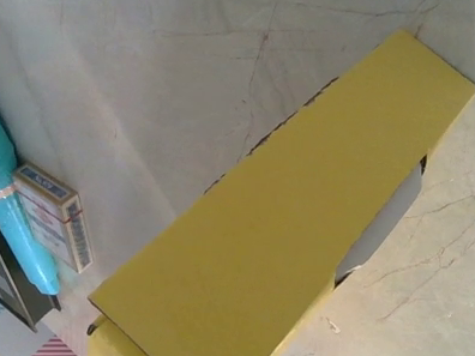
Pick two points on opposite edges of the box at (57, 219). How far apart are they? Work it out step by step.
True span ≈ 9.7 cm
Endpoints: (37, 168), (78, 272)
Apparent span = √((78 - 37)² + (272 - 168)²) = 112 px
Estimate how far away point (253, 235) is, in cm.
9.6
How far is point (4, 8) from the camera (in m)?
0.274
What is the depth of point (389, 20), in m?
0.146
